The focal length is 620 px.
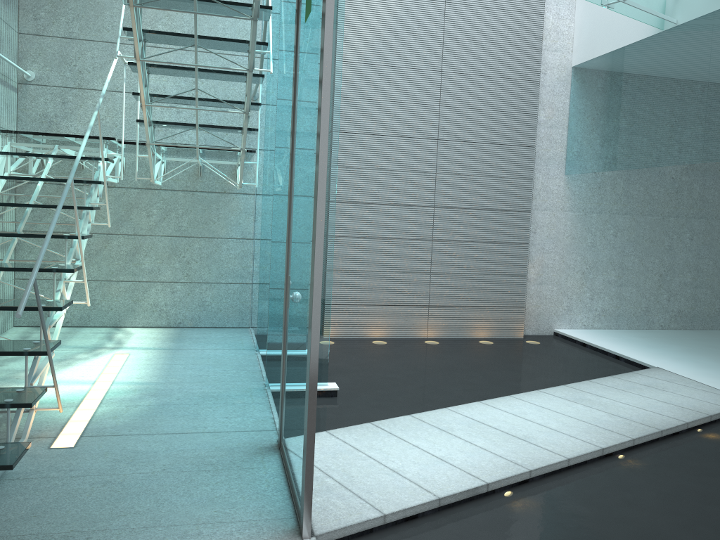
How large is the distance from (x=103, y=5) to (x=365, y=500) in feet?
15.2

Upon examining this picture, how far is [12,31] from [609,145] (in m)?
5.10

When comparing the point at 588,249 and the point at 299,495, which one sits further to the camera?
the point at 588,249

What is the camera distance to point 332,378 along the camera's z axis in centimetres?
432

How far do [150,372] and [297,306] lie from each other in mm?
2029

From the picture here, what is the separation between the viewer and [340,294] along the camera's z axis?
5.67 m

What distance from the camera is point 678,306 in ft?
21.9

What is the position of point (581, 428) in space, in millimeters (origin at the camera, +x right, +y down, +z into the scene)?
(1184, 964, 3335)

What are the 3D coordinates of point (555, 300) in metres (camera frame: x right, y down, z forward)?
(1.99, 0.53, 6.35)

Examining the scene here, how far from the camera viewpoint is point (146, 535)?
2.06 metres

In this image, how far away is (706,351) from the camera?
5.58 metres

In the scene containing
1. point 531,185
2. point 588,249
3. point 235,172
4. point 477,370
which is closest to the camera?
point 477,370

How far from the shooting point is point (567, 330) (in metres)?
6.32

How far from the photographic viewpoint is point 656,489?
2749 millimetres

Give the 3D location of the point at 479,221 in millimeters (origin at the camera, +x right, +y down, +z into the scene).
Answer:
(1132, -252, 5918)

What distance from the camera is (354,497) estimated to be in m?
2.40

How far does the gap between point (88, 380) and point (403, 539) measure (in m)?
2.40

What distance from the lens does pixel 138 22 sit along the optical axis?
3396 mm

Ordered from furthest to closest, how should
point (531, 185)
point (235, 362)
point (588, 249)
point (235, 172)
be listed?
point (588, 249), point (531, 185), point (235, 172), point (235, 362)

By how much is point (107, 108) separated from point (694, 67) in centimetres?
466

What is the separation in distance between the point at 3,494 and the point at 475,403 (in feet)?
8.01

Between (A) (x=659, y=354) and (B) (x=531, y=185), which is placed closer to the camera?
(A) (x=659, y=354)

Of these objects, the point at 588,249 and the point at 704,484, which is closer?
the point at 704,484
